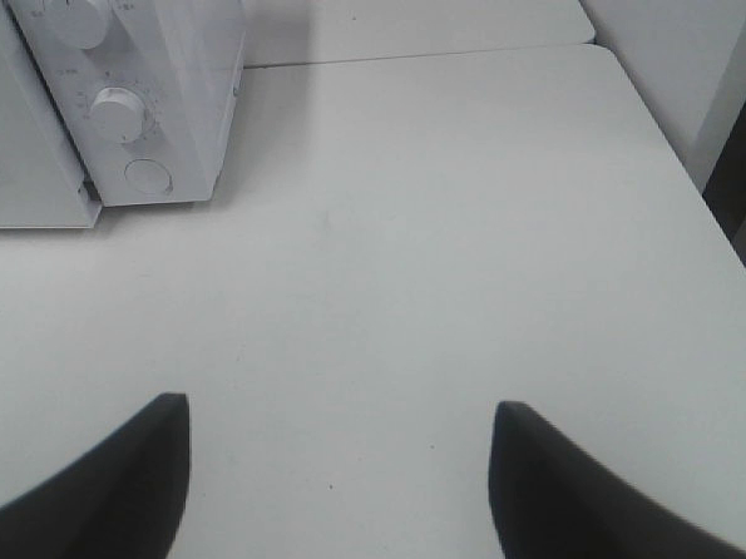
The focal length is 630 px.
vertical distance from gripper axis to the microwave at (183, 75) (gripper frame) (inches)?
1.8 inches up
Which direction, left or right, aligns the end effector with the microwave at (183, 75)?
Left
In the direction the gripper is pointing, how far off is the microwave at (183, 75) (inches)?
~15.2 inches
